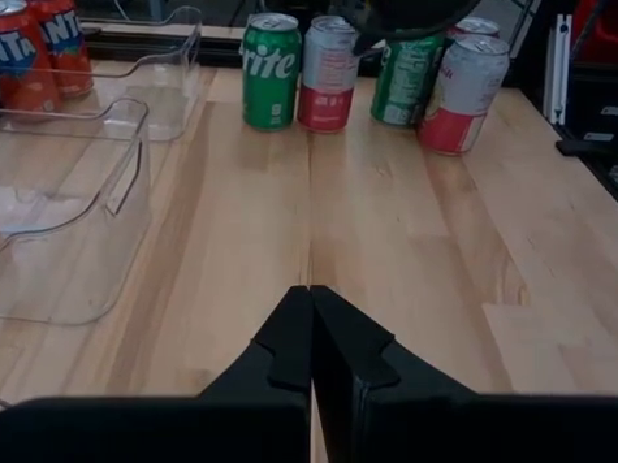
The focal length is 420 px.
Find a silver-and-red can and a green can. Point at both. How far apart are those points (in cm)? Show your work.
Silver-and-red can: at (329, 70), depth ≈ 47.0 cm
Green can: at (271, 46), depth ≈ 45.2 cm
Difference across the image ≈ 6.9 cm
Depth difference = 47.0 − 45.2 = 1.8 cm
Total distance = √(difference across the image² + depth difference²) = √(6.9² + 1.8²) = 7.1 cm
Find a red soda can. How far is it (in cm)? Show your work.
Location: (51, 18)
Edge pixels: (47, 46), (81, 33)
Span in pixels = √((81 − 47)² + (46 − 33)²) = 36 px
True span ≈ 4.5 cm
Distance from the camera = focal length × true span / span in pixels = 420 × 4.5 / 36 = 52.5 cm
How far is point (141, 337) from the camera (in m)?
0.308
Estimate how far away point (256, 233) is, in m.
0.393
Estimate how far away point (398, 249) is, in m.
0.388
